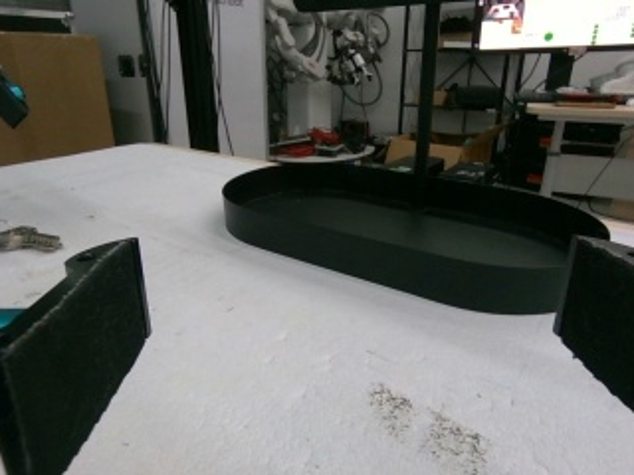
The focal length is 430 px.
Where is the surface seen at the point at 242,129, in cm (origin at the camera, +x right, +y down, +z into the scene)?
(-47.7, -69.1, 274.1)

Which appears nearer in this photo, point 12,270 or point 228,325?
point 228,325

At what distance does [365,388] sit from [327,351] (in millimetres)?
30

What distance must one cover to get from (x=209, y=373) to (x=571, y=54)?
168.5cm

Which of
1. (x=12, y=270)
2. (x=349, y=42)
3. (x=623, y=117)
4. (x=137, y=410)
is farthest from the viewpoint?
(x=349, y=42)

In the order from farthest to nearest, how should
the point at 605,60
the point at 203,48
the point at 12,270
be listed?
the point at 605,60, the point at 203,48, the point at 12,270

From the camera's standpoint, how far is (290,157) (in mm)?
3073

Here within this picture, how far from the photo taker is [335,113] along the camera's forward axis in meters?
3.722

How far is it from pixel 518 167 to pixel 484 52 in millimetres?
1092

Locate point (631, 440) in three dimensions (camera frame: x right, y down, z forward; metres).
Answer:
(0.118, 0.076, 0.164)

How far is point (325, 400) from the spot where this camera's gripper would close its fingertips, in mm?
94

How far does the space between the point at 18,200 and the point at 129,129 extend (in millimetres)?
2122

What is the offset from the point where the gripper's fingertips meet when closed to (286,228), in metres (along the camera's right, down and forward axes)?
(-0.027, -0.013, 0.190)

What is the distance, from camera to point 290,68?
2890mm

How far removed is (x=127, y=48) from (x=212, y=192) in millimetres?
2059

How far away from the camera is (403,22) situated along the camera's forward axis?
10.589 feet

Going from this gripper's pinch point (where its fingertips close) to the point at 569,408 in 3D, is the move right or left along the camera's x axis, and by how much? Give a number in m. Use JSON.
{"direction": "right", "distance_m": 0.098}

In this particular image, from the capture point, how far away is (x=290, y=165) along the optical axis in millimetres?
437

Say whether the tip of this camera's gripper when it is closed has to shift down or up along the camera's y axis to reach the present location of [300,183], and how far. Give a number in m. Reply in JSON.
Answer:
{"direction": "up", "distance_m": 0.062}

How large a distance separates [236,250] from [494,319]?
18.1cm

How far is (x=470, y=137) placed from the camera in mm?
2631

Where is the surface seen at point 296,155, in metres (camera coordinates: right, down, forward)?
(-0.151, -0.589, 3.084)

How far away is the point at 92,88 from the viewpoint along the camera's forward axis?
1.921 metres

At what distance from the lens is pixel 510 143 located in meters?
2.485

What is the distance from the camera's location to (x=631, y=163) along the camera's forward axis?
5.247ft

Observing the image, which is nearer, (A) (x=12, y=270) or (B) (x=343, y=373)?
(B) (x=343, y=373)

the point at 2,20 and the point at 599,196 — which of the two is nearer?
the point at 599,196
